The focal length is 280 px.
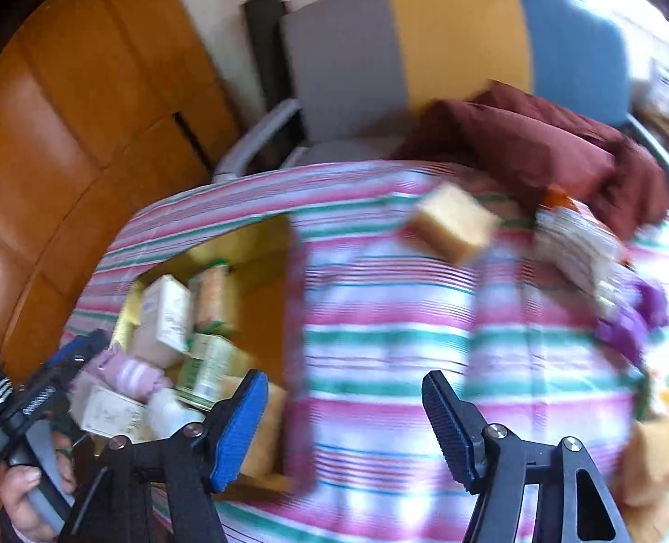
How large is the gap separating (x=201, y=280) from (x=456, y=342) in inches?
11.78

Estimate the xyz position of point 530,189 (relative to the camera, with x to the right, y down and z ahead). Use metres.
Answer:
(0.204, -0.093, 0.235)

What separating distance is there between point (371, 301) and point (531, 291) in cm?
15.3

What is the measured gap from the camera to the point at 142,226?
0.583m

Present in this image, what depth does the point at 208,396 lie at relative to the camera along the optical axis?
0.211 metres

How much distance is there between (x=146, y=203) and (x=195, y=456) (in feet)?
3.494

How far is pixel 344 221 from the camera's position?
335 millimetres

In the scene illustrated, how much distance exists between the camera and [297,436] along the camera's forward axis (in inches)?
6.48

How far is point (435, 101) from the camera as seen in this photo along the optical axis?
1.076 ft

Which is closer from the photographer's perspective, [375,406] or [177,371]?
[375,406]

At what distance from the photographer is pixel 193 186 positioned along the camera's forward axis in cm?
104.2

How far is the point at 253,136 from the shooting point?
705mm

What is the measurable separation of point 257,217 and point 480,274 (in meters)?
0.310

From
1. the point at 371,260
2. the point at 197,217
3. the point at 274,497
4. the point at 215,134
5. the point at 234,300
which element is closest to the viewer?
the point at 274,497

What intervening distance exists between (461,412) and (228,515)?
23.3cm

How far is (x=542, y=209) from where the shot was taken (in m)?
0.219

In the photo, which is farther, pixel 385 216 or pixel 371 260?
pixel 385 216

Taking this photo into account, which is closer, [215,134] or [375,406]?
[375,406]

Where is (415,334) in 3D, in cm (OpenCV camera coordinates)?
(6.7, 5.2, 22.2)

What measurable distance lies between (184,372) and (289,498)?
150 millimetres

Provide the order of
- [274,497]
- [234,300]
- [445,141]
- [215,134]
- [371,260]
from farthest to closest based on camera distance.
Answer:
1. [215,134]
2. [445,141]
3. [234,300]
4. [371,260]
5. [274,497]

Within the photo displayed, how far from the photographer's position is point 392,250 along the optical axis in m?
0.274

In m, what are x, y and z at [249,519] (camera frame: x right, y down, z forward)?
(-0.076, 0.205, 0.159)
